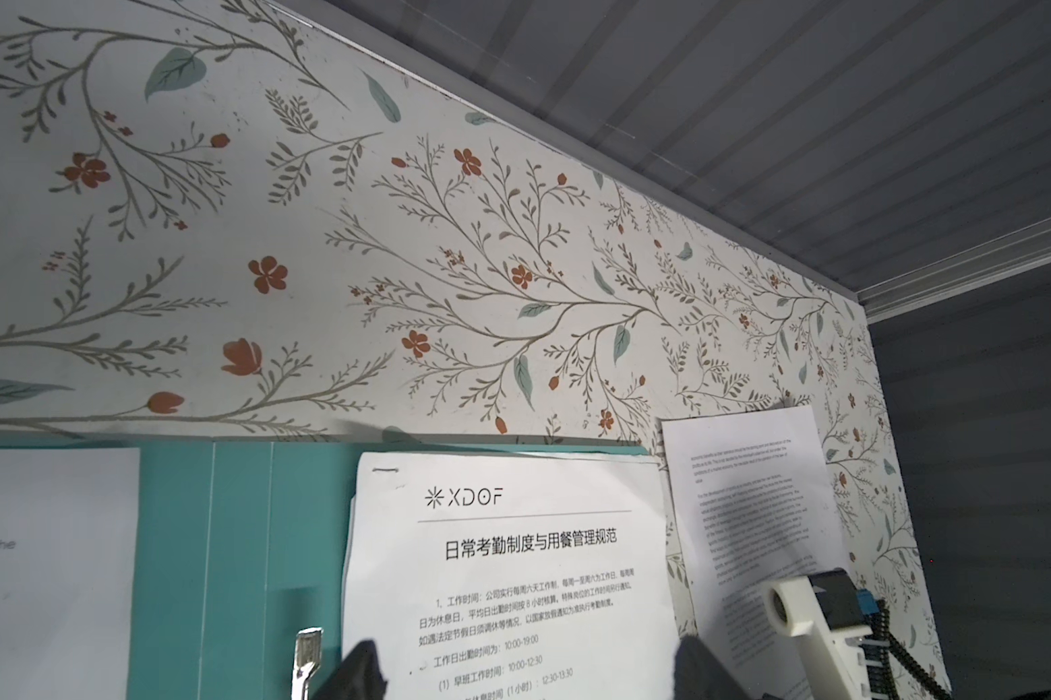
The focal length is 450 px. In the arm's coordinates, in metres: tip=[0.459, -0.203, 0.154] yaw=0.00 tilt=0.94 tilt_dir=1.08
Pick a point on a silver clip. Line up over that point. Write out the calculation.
Silver clip: pixel (307, 658)
Where the gripper would land: (357, 617)
Error right in the image ≈ -0.018 m
Error up in the image ≈ -0.014 m
Image right, in the arm's axes = (cos(yaw), sin(yaw)) = (cos(0.00), sin(0.00)) = (1.000, 0.000)
Image up, in the arm's axes = (-sin(yaw), cos(yaw)) = (0.000, 1.000)
Move = error right × image right + error up × image up = -0.018 × (1.000, 0.000) + (-0.014) × (0.000, 1.000) = (-0.018, -0.014) m
Target = tip + move = (0.459, -0.203) + (-0.018, -0.014) = (0.441, -0.217) m
Distance to move = √((-0.018)² + (-0.014)²) = 0.023 m
Lined up to begin with (within 0.02 m)? 0.023 ≥ 0.02, so no
